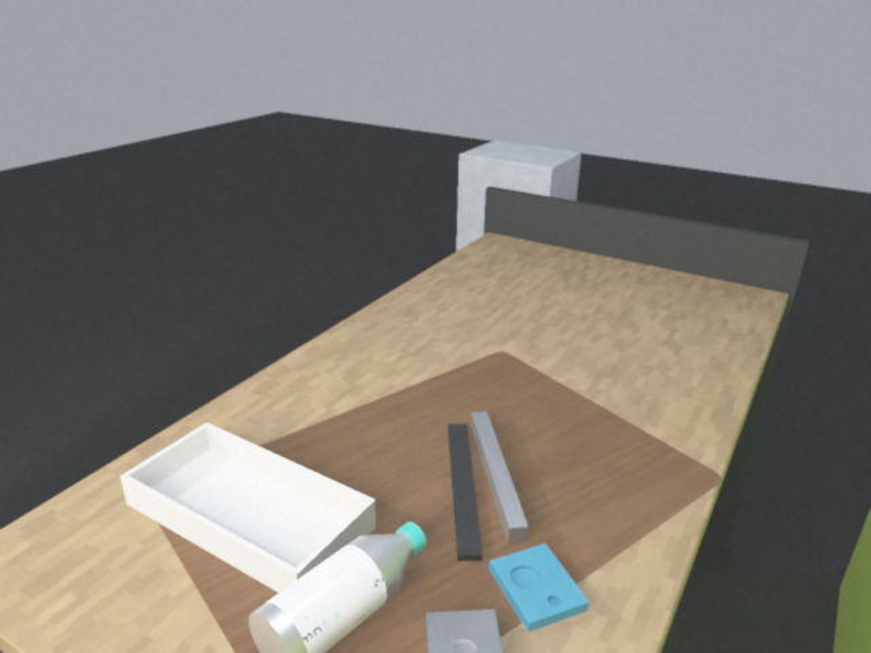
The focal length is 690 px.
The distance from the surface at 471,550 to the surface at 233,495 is 28.3 centimeters.
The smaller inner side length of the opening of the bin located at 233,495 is 11.3 centimeters.
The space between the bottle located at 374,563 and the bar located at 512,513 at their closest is 9.4 centimeters.
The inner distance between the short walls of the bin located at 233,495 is 25.0 centimeters.
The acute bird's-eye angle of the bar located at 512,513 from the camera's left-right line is 82 degrees.
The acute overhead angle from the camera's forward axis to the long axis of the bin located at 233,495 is 58 degrees.
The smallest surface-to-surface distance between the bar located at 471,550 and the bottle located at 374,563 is 3.8 centimeters.
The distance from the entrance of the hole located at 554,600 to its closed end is 0.5 centimeters.
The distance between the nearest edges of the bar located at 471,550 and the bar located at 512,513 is 0.6 centimeters.
